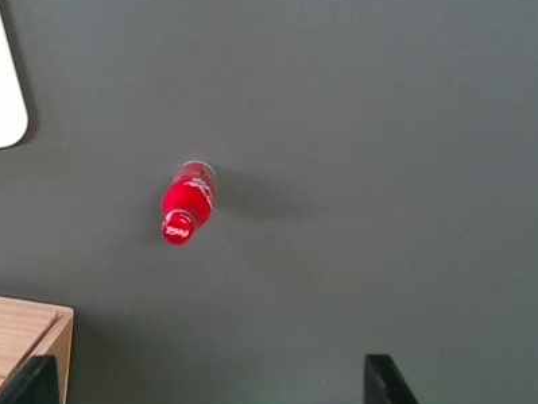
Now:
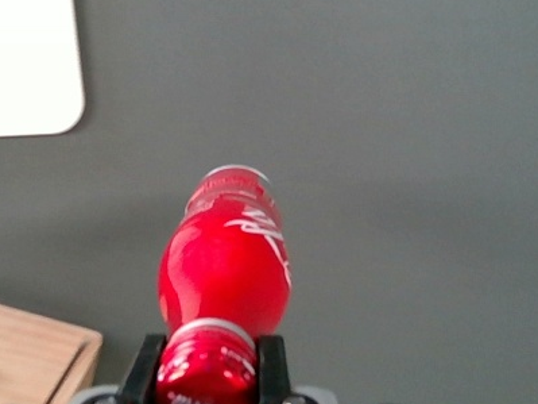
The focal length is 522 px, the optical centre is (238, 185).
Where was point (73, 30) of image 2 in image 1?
[12, 59]
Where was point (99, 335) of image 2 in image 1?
[70, 310]
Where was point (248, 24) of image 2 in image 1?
[152, 35]
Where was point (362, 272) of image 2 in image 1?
[283, 229]
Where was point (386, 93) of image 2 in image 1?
[276, 75]
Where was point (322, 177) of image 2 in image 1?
[235, 153]
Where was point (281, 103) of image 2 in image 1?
[189, 95]
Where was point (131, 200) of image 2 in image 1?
[80, 193]
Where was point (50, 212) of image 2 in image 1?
[16, 211]
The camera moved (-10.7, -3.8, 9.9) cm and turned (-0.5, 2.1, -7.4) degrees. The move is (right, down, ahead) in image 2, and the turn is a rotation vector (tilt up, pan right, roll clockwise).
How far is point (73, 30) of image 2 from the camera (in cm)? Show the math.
Match in image 1: (12, 59)
Lens distortion: small
Without the rotation = (12, 59) rotated by (0.5, -2.1, 7.4) degrees = (7, 22)
Shift in x = 7 - 73 = -66 px
Pixels from centre = 7 - 238 = -231 px
Depth = (focal length × move right - pixels from centre × move ahead) / shift = (522 × (-10.7) - (-231) × 9.9) / (-66) = (-5585.4 - (-2286.9)) / (-66) = -3298.5 / (-66) = 50.0 cm
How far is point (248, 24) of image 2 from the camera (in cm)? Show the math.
Match in image 1: (152, 35)
Lens distortion: small
Without the rotation = (152, 35) rotated by (0.5, -2.1, 7.4) degrees = (153, 18)
Shift in x = 153 - 248 = -95 px
Pixels from centre = 153 - 238 = -85 px
Depth = (focal length × move right - pixels from centre × move ahead) / shift = (522 × (-10.7) - (-85) × 9.9) / (-95) = (-5585.4 - (-841.5)) / (-95) = -4743.9 / (-95) = 49.9 cm
